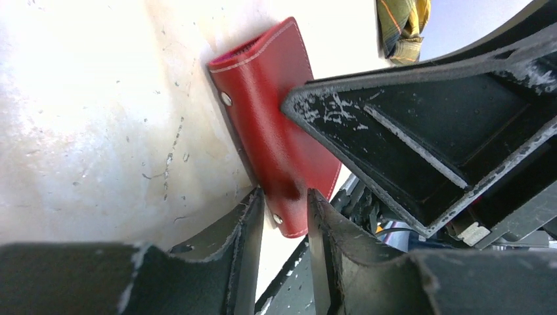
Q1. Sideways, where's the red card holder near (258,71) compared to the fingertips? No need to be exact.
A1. Left 1 cm

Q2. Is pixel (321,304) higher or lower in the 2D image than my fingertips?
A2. Lower

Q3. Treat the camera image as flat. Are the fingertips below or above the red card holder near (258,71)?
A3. Below

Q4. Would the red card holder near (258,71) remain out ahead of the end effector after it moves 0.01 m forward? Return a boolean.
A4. True

